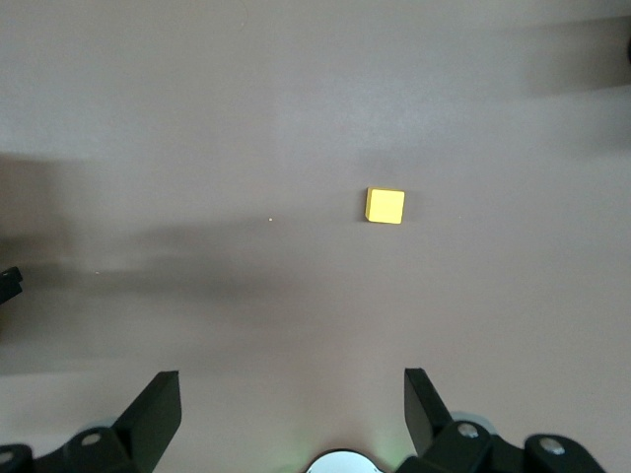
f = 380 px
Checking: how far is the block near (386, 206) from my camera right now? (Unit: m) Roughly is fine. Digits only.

0.58

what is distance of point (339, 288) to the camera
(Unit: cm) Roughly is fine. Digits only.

66

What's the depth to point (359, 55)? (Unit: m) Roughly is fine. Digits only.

0.58

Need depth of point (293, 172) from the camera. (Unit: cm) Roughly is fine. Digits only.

62

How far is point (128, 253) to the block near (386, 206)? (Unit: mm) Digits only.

439

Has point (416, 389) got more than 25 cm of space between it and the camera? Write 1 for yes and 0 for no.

0

